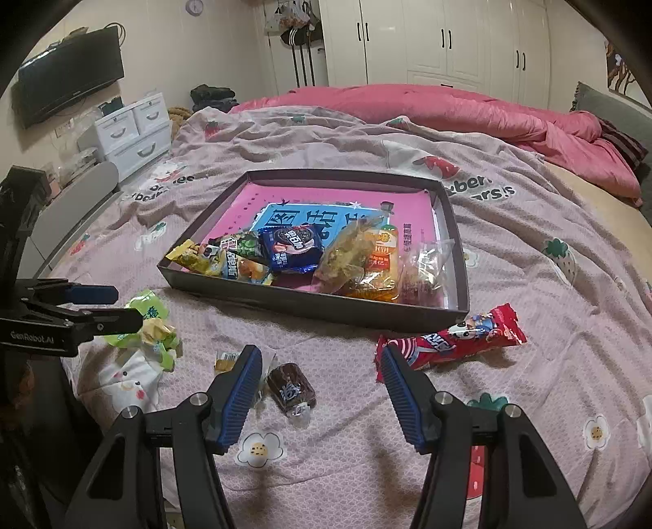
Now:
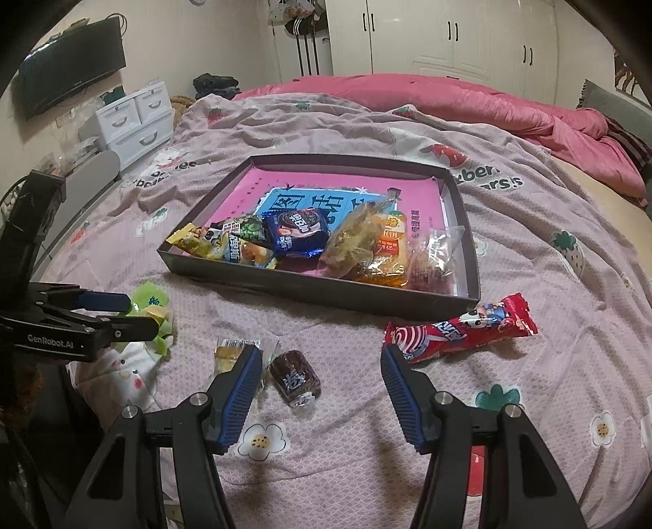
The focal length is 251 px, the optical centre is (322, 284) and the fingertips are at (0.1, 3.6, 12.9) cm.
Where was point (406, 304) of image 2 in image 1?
[397, 318]
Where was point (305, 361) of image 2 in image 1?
[300, 373]
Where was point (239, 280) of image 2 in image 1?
[237, 295]
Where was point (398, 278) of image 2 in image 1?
[389, 293]
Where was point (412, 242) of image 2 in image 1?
[403, 256]
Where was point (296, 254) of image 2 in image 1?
[291, 271]
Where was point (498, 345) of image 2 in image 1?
[487, 355]
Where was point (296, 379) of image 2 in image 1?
[292, 390]
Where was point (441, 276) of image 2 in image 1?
[430, 289]
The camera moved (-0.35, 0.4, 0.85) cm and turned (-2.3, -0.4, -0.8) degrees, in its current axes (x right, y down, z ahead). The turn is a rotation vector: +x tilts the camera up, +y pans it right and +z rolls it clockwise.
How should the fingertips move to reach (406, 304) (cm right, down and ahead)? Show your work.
Match in image 1: (397, 318)
Lens distortion: small
With the camera's turn undone = (397, 318) rotated by (2.3, 0.4, 0.8) degrees = (398, 309)
Disparity in x = 398 - 406 = -8 px, too small to triangulate
Depth by eye ≈ 17.4 cm
Right of the camera ≈ 6.1 cm
Down from the camera ≈ 1.5 cm
From the fingertips = (right, down, depth) - fingertips = (6.1, 1.5, 17.4) - (0.1, 3.6, 12.9) = (6.0, -2.1, 4.5) cm
Would the fingertips close on that exact spot? no
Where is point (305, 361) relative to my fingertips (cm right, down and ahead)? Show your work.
Match in image 1: (300, 373)
Lens distortion: small
With the camera's turn undone = (300, 373) rotated by (2.3, 0.4, 0.8) degrees = (301, 361)
Disparity in x = 301 - 305 = -4 px, too small to triangulate
Depth by eye ≈ 16.0 cm
Right of the camera = (x - centre x) * depth / focal length = (305 - 322) * 16.0 / 251 = -1.1 cm
Down from the camera = (y - centre y) * depth / focal length = (361 - 284) * 16.0 / 251 = 4.9 cm
From the fingertips = (right, down, depth) - fingertips = (-1.1, 4.9, 16.0) - (0.1, 3.6, 12.9) = (-1.2, 1.3, 3.1) cm
Would the fingertips close on that exact spot? no
